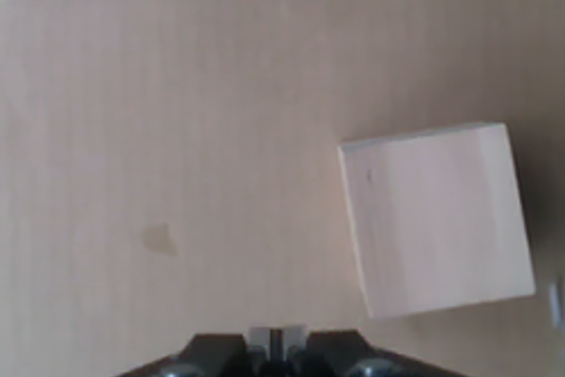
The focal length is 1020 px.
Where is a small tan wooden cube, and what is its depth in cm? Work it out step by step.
Pixel: (436, 219)
Endpoints: (423, 133), (451, 305)
Size in the image = sqrt((451 - 423)^2 + (305 - 133)^2) = 174 px
True size: about 6.1 cm
Depth = focal length * true size / size in the image = 1020 * 6.1 / 174 = 35.8 cm
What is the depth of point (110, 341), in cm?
41.6
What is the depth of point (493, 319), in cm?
41.6
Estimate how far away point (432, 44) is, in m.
0.421
